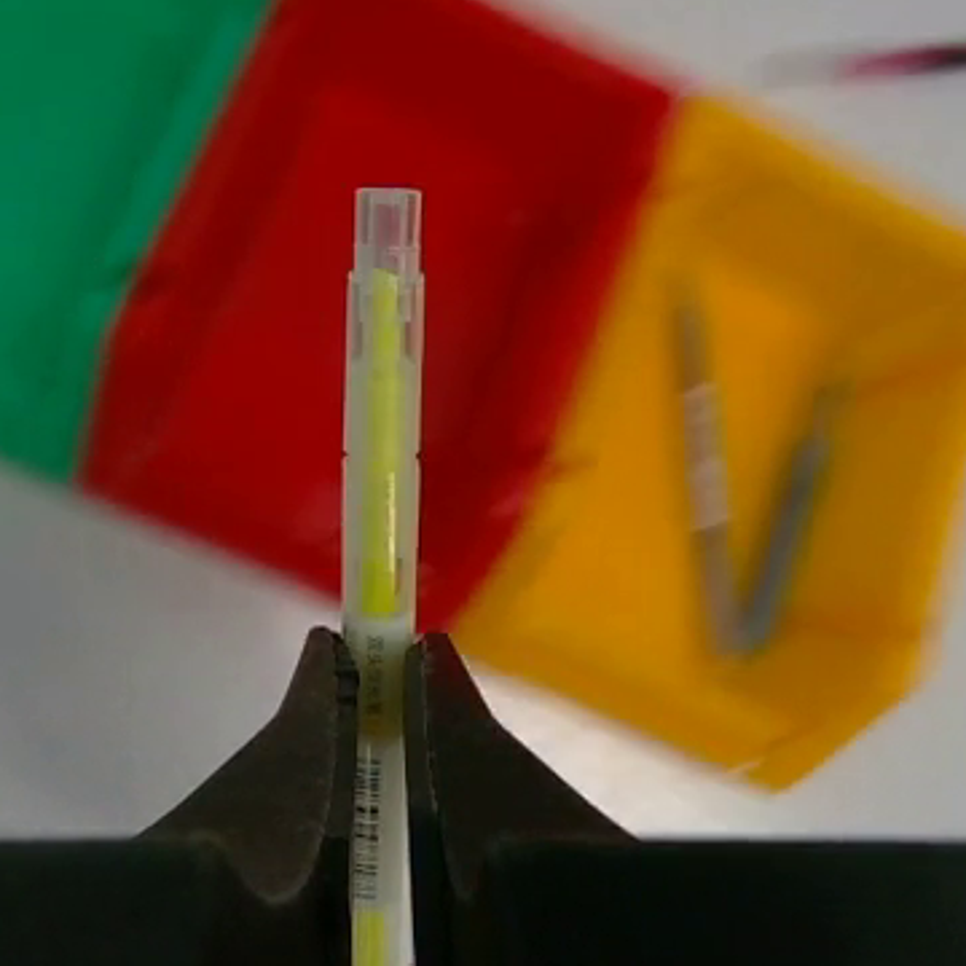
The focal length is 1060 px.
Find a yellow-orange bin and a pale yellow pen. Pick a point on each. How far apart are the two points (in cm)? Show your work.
Yellow-orange bin: pixel (822, 283), depth ≈ 36.1 cm
Pale yellow pen: pixel (387, 301), depth ≈ 12.5 cm
Offset in the image plane ≈ 15.5 cm
Depth offset = 36.1 - 12.5 = 23.6 cm
Straight-line distance = √(offset in the image plane² + depth offset²) = √(15.5² + 23.6²) = 28.2 cm
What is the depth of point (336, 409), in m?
0.357
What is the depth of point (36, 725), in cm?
33.1
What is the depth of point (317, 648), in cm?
13.3
